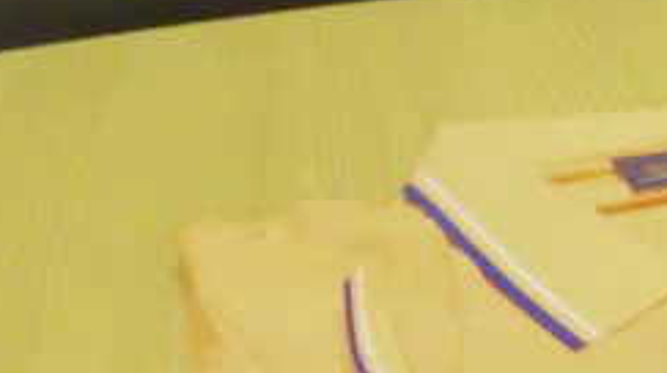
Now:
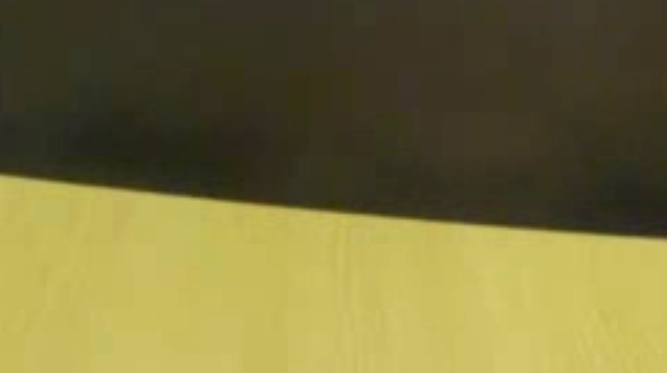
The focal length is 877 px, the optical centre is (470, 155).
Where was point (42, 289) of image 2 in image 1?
[56, 116]
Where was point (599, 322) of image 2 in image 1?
[585, 45]
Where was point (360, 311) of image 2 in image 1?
[347, 72]
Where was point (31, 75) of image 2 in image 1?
out of view
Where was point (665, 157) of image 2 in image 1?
out of view
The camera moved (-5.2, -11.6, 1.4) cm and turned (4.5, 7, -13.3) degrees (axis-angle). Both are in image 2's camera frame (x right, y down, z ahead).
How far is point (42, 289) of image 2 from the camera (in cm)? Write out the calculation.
Same point in image 1: (56, 116)
Lens distortion: too large to triangulate
Estimated depth: about 37.2 cm
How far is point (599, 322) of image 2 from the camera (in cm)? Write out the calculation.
Same point in image 1: (585, 45)
Lens distortion: too large to triangulate
Estimated depth: about 43.4 cm
